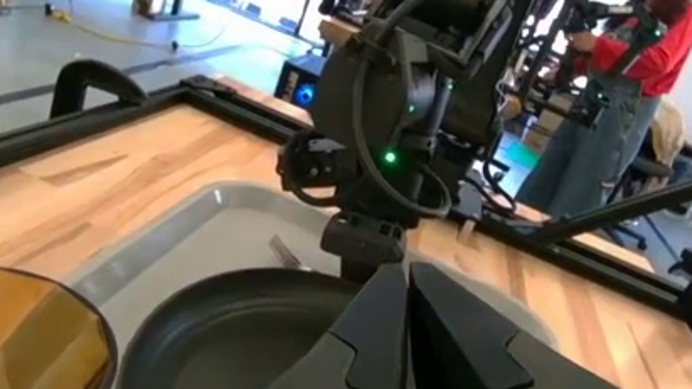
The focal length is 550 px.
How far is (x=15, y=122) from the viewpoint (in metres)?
2.264

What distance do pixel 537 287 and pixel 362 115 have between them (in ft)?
1.288

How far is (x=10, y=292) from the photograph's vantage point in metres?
0.207

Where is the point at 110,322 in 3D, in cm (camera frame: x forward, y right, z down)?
(35.3, -15.2, 8.3)

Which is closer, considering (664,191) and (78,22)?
(664,191)

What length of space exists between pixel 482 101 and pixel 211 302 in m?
0.406

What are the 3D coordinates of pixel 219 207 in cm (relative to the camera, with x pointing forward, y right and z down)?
(52.7, -12.1, 1.3)

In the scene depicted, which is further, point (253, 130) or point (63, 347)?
point (253, 130)

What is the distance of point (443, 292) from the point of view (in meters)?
0.090

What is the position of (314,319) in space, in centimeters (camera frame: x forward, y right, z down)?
(41.8, -2.4, 9.5)

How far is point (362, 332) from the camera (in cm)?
7.5

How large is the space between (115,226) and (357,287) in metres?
0.202

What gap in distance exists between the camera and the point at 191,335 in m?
0.355

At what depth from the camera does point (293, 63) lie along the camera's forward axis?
2741 mm

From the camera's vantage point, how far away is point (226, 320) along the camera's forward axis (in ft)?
1.250

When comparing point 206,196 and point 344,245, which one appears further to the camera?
point 206,196

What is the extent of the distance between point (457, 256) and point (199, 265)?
30.6 cm

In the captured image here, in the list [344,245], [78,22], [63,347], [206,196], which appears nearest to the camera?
[63,347]

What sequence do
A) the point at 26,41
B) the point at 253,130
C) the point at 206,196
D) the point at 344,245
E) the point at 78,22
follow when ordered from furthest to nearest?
the point at 78,22
the point at 26,41
the point at 253,130
the point at 206,196
the point at 344,245

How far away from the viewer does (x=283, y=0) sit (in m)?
4.128

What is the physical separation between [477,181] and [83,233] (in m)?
0.507

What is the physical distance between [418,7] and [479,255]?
1.175 ft

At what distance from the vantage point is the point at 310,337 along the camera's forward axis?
401mm
